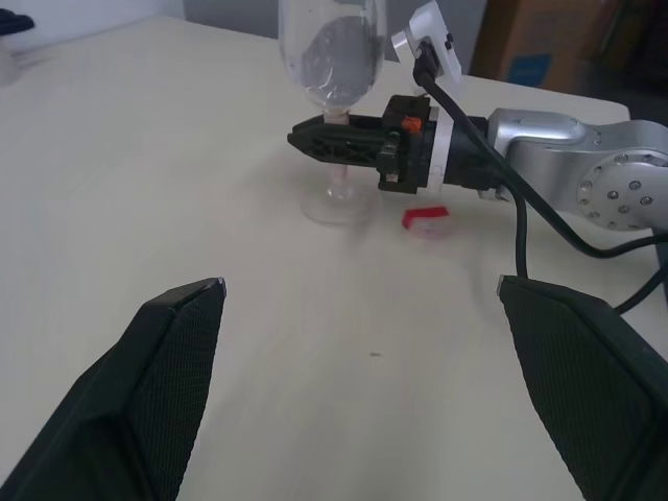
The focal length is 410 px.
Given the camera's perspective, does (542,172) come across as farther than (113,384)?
Yes

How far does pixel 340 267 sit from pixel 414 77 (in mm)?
137

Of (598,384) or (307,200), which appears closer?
(598,384)

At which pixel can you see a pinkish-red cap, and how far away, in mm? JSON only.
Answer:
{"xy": [426, 214], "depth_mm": 340}

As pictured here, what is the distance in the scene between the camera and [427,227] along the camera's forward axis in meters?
0.339

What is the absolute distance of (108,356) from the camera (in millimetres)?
65

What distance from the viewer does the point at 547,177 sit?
261 millimetres

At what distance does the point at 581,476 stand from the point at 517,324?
3.3 cm

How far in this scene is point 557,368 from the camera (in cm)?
7.8

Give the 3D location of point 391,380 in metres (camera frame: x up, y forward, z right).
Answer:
(-0.074, 0.236, 0.033)

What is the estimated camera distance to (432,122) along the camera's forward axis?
0.274 metres

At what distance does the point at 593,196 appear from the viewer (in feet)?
0.836

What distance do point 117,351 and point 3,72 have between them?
647mm

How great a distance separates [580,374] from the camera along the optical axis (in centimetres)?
7.1

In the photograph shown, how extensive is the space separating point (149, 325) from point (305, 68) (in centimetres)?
22.4

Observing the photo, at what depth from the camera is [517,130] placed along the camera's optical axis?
262 mm

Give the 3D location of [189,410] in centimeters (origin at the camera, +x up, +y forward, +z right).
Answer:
(-3.0, 7.7, -2.7)
